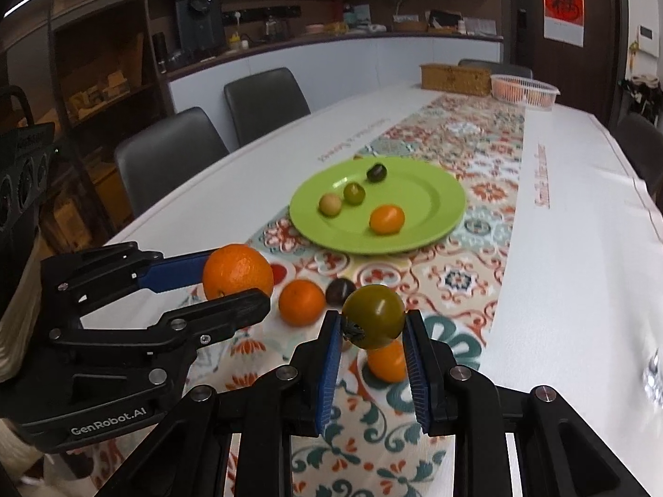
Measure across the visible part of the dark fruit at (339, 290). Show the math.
Real span: about 2.9 cm
Opposite edges: (328, 305), (348, 279)
Span in pixels = sqrt((348 - 328)^2 + (305 - 279)^2) = 33 px
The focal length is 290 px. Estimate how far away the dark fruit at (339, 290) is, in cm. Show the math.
Distance from the camera = focal length * real span / span in pixels = 290 * 2.9 / 33 = 25.5 cm
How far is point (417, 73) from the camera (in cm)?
181.0
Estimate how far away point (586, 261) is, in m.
0.270
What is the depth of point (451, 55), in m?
1.625
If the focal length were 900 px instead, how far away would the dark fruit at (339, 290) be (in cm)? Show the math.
Distance from the camera = focal length * real span / span in pixels = 900 * 2.9 / 33 = 79.1 cm
